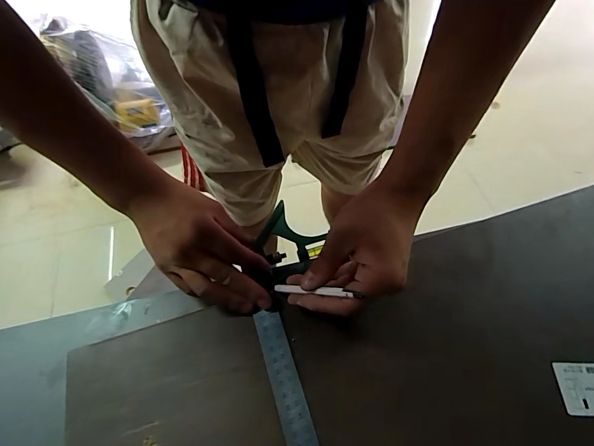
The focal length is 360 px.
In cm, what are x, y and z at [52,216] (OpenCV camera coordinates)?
(-95.6, -2.5, 138.9)

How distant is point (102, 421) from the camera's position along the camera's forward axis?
0.969 feet

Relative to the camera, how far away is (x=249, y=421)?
297mm

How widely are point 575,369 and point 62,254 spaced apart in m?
1.511

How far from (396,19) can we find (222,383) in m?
0.463

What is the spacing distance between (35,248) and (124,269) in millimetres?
364

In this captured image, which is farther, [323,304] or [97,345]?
[97,345]

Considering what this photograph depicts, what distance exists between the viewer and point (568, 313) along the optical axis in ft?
1.104

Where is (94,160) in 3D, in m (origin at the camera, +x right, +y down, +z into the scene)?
(-0.194, -0.059, 0.339)

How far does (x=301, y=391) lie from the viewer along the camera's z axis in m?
0.304

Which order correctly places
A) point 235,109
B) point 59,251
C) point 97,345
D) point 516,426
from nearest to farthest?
point 516,426 → point 97,345 → point 235,109 → point 59,251

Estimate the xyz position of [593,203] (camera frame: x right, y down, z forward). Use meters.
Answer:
(0.324, -0.022, 0.389)

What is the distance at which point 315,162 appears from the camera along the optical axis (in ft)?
2.395

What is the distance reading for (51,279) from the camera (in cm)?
126.3

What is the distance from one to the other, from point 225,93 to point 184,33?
0.087m

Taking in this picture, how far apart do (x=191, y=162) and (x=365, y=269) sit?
52.5 cm

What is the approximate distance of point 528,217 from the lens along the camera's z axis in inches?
15.21

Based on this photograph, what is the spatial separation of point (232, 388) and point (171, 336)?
0.254ft

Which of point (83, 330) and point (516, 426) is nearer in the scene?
point (516, 426)

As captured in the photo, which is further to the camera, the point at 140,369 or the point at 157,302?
the point at 157,302

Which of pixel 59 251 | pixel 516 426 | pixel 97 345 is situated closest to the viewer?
pixel 516 426

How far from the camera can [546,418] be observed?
0.952 feet

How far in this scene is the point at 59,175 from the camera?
4.870 feet
